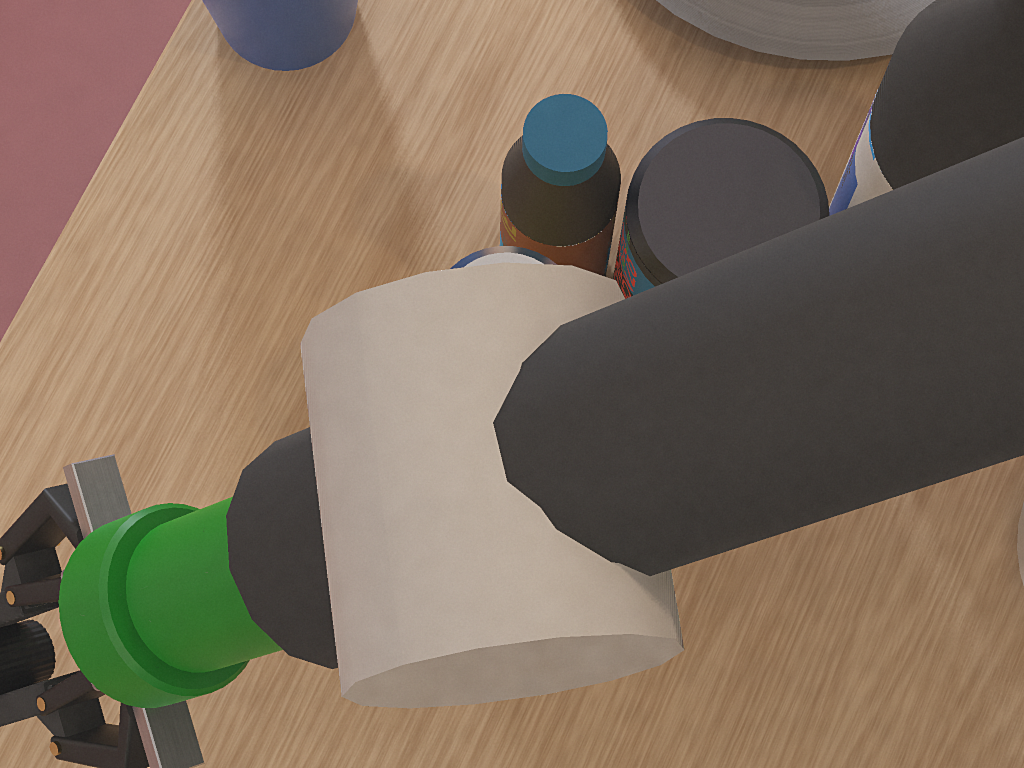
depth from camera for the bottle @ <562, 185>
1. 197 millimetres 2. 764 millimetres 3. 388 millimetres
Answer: 2
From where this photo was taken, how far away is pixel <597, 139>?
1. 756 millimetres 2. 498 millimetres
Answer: 1
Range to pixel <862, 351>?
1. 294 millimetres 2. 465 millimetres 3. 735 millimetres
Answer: 2
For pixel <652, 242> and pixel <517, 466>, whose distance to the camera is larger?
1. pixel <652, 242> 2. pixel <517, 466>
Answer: 1
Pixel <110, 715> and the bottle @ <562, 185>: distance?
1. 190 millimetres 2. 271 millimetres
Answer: 2
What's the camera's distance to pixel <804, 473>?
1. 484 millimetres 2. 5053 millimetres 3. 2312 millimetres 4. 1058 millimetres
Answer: 1
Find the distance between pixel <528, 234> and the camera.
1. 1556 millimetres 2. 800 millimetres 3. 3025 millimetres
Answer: 2
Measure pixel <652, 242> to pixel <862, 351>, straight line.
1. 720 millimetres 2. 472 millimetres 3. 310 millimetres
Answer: 3
